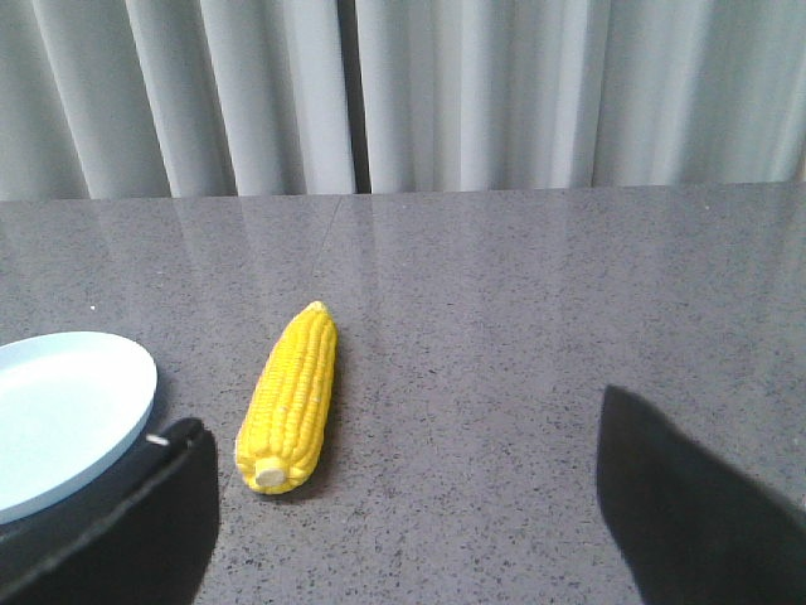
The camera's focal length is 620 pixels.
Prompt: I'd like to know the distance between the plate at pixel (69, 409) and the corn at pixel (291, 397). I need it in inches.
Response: About 7.2 in

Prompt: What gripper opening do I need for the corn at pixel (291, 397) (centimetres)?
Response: About 4.9 cm

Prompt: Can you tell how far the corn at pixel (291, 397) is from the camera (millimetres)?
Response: About 381 mm

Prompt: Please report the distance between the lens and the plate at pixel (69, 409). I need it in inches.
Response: About 17.6 in

